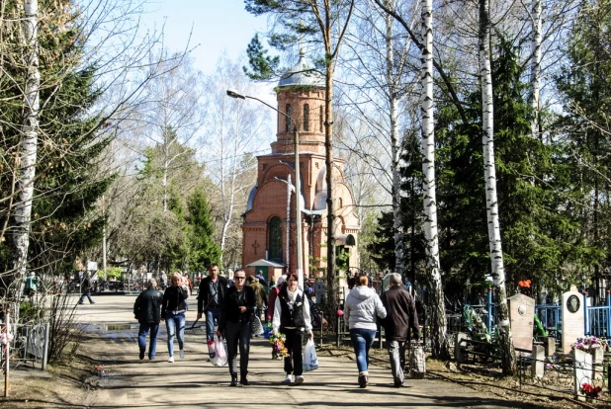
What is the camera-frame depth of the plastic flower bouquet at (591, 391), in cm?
1021.1
